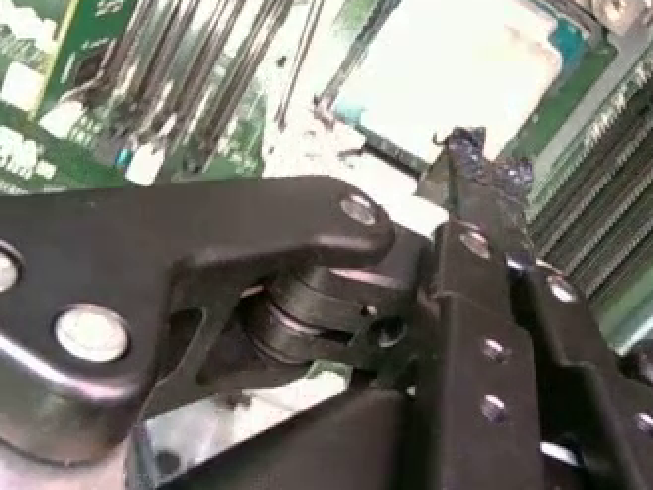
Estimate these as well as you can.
**Question:** What distance is point (274, 96) from the camera at (inches)?
**Answer:** 8.4 inches

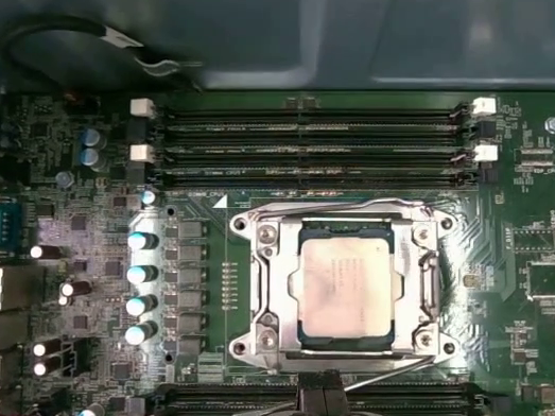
**Question:** What distance is point (169, 385) from the camera at (inches)?
**Answer:** 7.3 inches

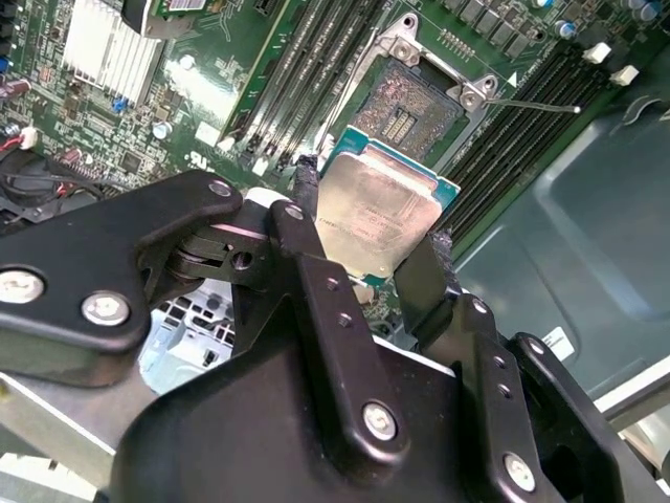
**Question:** What distance is point (128, 206) from the camera at (inches)?
**Answer:** 3.2 inches

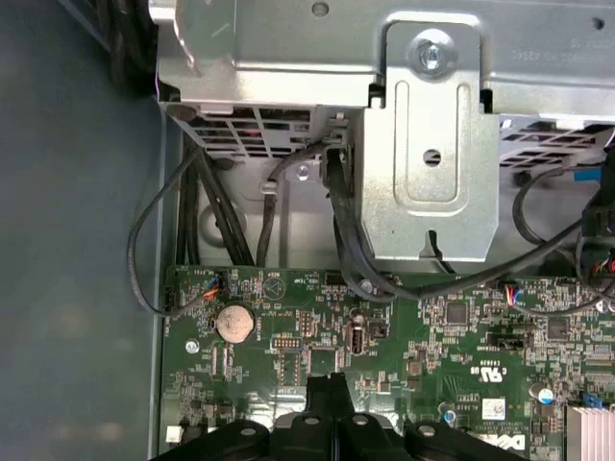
**Question:** What distance is point (590, 142) from the camera at (inches)?
**Answer:** 6.6 inches

